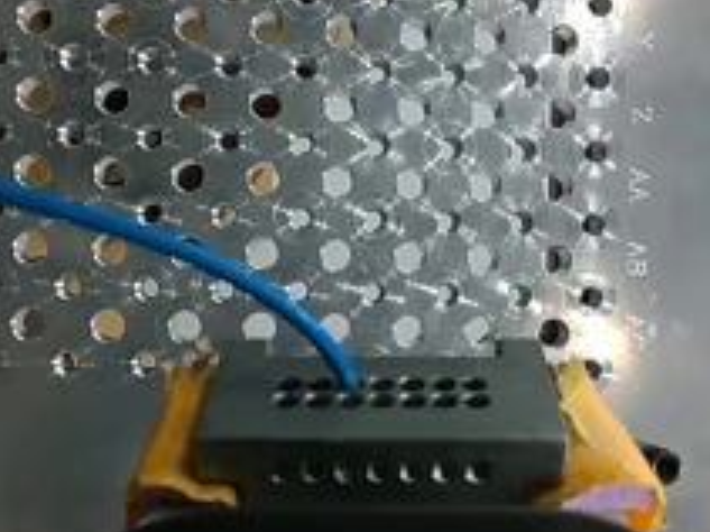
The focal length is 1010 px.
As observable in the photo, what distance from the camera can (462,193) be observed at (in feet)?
0.90

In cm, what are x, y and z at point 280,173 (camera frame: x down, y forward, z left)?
(-2.5, 27.0, 2.0)

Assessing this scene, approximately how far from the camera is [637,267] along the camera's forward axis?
0.28m

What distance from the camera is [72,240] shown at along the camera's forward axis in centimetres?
26.6

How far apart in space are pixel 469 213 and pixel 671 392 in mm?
74

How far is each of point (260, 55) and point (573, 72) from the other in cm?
8.5

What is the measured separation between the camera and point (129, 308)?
26.8 centimetres

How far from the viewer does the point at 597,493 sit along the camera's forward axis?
0.354ft

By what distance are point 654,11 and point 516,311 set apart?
0.297 feet

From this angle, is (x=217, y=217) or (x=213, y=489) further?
(x=217, y=217)

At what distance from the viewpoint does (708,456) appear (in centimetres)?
27.9

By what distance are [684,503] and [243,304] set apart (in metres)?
0.13

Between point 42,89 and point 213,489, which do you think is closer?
point 213,489

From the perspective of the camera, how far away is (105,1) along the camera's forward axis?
26.6cm

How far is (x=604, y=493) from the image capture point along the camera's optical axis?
10.8cm

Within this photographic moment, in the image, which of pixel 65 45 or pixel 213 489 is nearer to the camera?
pixel 213 489

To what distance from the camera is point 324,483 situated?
0.11m

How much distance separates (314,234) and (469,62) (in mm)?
63

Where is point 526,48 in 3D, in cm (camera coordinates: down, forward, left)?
(-5.9, 27.5, -4.7)

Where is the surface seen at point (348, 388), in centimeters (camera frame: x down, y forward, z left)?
(1.4, 11.4, 0.1)

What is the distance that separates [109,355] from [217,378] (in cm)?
15.8
